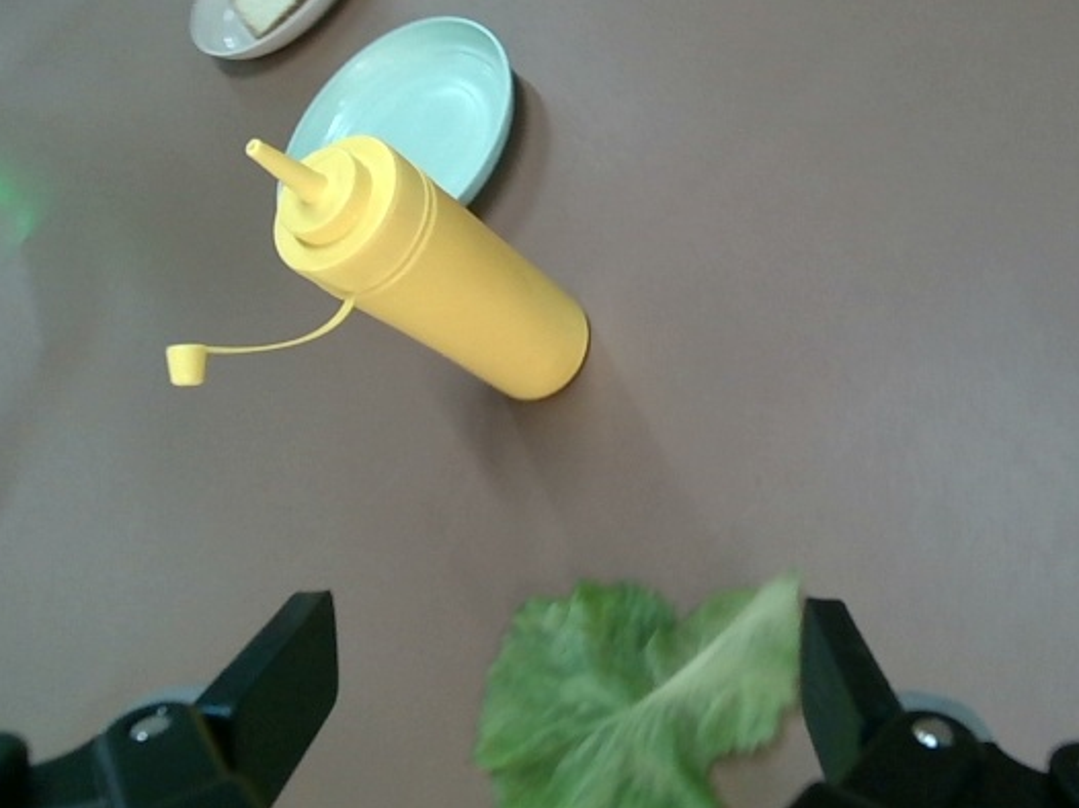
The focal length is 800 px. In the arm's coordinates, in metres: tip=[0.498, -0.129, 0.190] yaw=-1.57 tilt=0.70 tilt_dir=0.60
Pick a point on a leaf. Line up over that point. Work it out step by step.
Leaf: at (616, 702)
Going straight down, the gripper lands at: (807, 656)
Offset right in the picture ≈ -0.080 m
Offset up in the picture ≈ -0.016 m
Picture right, in the arm's axes = (cos(yaw), sin(yaw)) = (cos(-1.57), sin(-1.57)) = (0.001, -1.000)
Picture up, in the arm's axes = (-sin(yaw), cos(yaw)) = (1.000, 0.001)
Move = offset right × picture right + offset up × picture up = -0.080 × (0.001, -1.000) + (-0.016) × (1.000, 0.001) = (-0.016, 0.080) m
Target = tip + move = (0.498, -0.129) + (-0.016, 0.080) = (0.482, -0.049) m
Distance to move = √((-0.016)² + 0.080²) = 0.082 m
Lined up before moving (within 0.02 m)? 0.082 ≥ 0.02, so no
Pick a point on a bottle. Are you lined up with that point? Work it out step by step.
Bottle: at (366, 226)
Going straight down, the gripper lands at: (807, 656)
Offset right in the picture ≈ -0.107 m
Offset up in the picture ≈ 0.143 m
Picture right, in the arm's axes = (cos(yaw), sin(yaw)) = (cos(-1.57), sin(-1.57)) = (0.001, -1.000)
Picture up, in the arm's axes = (-sin(yaw), cos(yaw)) = (1.000, 0.001)
Move = offset right × picture right + offset up × picture up = -0.107 × (0.001, -1.000) + 0.143 × (1.000, 0.001) = (0.143, 0.107) m
Target = tip + move = (0.498, -0.129) + (0.143, 0.107) = (0.641, -0.022) m
Distance to move = √(0.143² + 0.107²) = 0.179 m
Lined up (within 0.02 m)? 0.179 ≥ 0.02, so no
